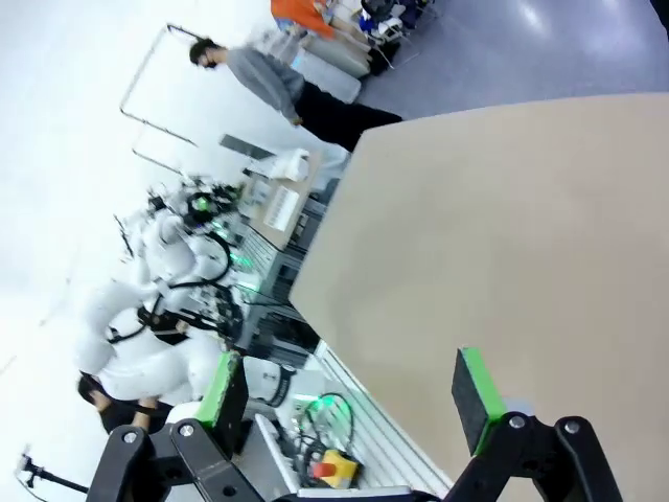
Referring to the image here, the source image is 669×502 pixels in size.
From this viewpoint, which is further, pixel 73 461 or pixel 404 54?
pixel 404 54

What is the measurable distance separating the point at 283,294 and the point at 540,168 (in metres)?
1.869

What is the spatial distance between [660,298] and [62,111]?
450.5 centimetres

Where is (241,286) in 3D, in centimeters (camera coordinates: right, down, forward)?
(-58.7, 17.7, 232.3)

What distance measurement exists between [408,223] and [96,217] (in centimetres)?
390.9

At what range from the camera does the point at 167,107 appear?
11.315ft

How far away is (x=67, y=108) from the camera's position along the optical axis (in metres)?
3.035

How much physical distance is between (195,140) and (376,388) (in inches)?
145.68

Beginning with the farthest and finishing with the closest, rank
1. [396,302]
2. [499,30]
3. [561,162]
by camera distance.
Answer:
[499,30] → [396,302] → [561,162]

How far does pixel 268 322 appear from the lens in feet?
7.644

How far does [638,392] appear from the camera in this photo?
27.8cm

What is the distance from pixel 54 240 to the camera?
3.416 meters

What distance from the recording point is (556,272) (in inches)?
16.94

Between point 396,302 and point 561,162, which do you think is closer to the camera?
point 561,162

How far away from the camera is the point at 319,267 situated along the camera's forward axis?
3.577 ft

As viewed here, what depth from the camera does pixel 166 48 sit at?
321.5 centimetres

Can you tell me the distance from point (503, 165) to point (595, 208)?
8.34 inches

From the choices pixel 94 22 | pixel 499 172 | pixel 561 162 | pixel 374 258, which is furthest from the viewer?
pixel 94 22

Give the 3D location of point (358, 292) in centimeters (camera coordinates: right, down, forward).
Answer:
(5.0, 7.7, 84.1)

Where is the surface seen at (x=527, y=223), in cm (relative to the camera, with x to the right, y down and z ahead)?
(28.0, -5.0, 50.3)

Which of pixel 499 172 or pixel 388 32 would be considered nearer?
pixel 499 172

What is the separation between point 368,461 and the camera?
2.610 feet

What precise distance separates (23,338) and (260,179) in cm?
315.2
